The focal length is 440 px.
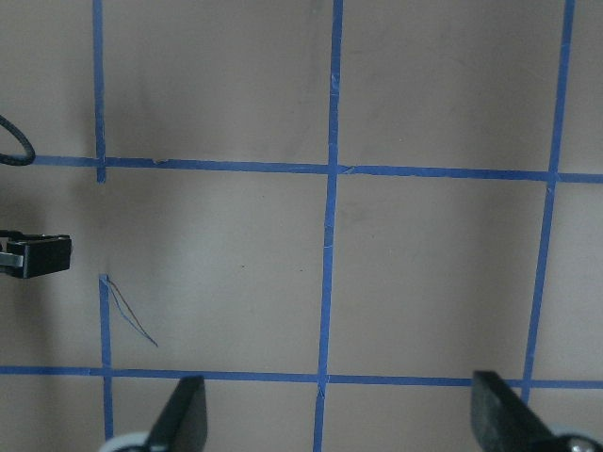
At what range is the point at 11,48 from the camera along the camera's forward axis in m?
0.446

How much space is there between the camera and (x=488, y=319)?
49.7 cm

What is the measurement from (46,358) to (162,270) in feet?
0.562

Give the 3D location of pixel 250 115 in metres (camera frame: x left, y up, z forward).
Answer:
(0.056, 0.116, 0.459)

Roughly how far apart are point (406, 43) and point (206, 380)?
42.9 centimetres

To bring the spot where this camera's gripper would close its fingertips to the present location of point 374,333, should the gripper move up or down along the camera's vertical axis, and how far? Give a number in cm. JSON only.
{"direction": "down", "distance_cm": 6.5}

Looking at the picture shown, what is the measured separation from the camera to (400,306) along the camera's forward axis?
1.617ft

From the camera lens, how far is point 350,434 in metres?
0.517

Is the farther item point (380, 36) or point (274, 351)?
point (274, 351)

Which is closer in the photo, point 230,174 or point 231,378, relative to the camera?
point 230,174

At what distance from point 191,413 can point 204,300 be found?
14.57 inches

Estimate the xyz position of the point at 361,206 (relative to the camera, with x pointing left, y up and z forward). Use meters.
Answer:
(-0.063, 0.021, 0.475)

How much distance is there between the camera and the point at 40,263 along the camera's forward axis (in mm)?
351

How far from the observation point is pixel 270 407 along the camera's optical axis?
510 mm

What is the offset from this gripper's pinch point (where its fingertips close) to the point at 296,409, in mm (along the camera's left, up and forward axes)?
(20, -156, 350)

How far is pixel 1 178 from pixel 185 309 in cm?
24.0

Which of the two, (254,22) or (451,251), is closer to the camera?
(254,22)

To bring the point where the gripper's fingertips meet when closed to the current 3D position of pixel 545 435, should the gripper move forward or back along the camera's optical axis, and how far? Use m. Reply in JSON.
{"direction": "back", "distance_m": 0.051}

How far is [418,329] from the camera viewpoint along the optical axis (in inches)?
19.58

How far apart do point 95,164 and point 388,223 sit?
32.0 cm

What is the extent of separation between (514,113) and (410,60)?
12.5 centimetres

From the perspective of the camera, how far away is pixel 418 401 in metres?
0.511

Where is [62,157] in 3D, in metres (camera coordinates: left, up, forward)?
(0.255, 0.073, 0.463)

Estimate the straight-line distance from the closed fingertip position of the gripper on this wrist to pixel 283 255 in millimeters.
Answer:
325

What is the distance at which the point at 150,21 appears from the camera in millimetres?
444
